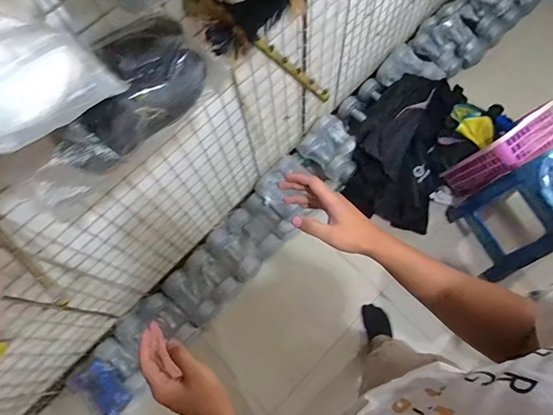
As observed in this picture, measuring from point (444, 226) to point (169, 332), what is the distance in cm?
114.6

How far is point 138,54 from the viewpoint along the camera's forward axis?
1.892 ft

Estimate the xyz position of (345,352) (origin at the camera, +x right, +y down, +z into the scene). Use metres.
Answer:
(0.259, 0.545, 1.470)

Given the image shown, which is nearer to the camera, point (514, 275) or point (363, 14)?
point (363, 14)

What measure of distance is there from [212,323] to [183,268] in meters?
0.232

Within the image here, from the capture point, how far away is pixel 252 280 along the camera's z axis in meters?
1.509

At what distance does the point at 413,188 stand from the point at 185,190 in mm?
865

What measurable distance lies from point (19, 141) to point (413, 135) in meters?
1.313

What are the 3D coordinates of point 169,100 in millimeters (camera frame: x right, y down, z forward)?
(-152, -153, 570)

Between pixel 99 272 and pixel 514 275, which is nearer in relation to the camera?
pixel 99 272

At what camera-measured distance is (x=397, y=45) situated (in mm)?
1652

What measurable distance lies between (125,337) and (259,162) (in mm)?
794

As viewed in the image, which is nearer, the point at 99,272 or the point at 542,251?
the point at 99,272

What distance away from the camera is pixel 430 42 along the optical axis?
5.477 feet

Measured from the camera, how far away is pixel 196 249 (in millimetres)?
1502

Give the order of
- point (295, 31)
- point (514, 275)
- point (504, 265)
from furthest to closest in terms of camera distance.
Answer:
1. point (514, 275)
2. point (504, 265)
3. point (295, 31)

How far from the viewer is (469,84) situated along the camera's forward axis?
2568 millimetres

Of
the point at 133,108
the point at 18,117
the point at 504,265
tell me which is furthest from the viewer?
the point at 504,265

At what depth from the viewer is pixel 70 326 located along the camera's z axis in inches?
47.47

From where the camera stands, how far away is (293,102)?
132.8cm

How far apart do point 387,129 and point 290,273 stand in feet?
2.171

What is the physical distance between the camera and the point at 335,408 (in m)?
1.421

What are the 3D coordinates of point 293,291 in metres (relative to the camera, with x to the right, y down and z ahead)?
(0.066, 0.326, 1.523)
